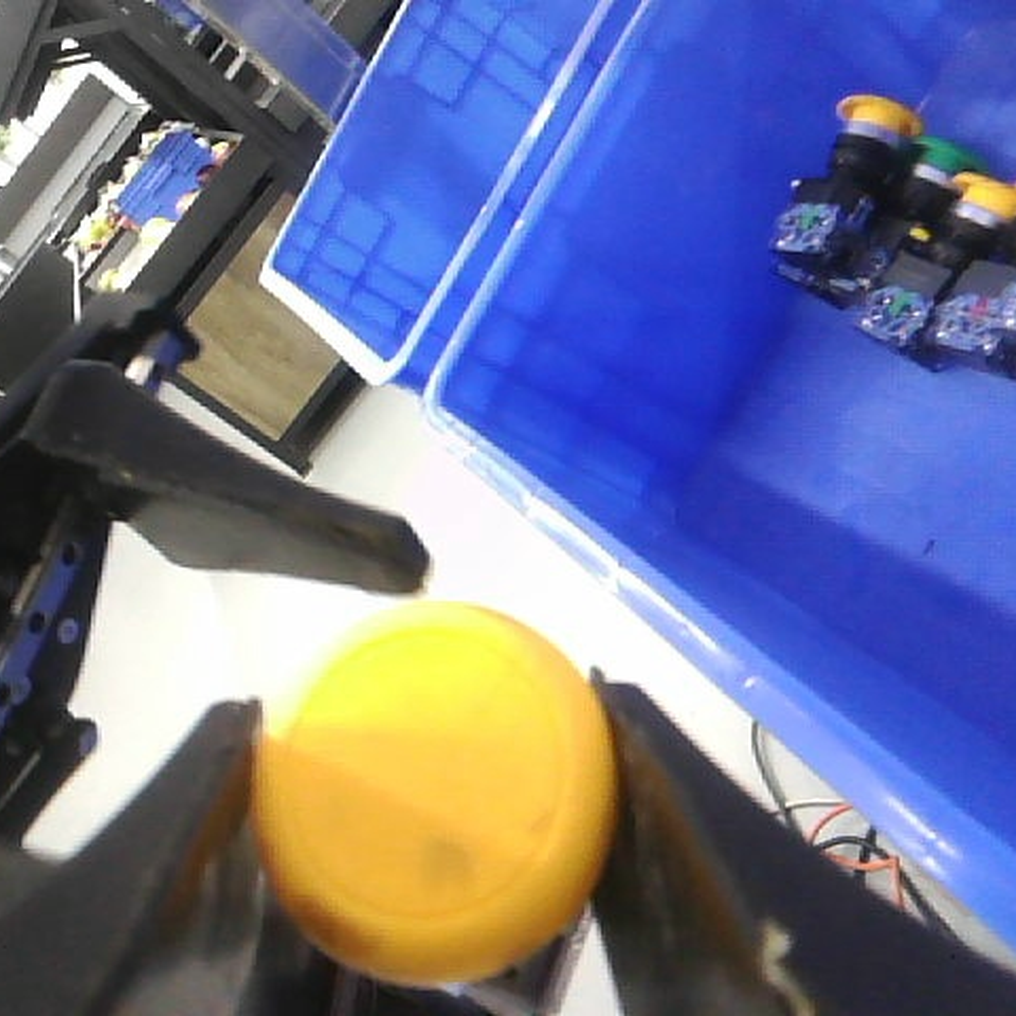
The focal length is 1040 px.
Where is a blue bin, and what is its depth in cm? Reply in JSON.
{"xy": [851, 528], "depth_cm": 47.1}
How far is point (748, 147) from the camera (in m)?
0.521
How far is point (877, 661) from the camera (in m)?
0.430
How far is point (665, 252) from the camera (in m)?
0.526
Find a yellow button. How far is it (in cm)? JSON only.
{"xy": [434, 788], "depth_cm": 10.2}
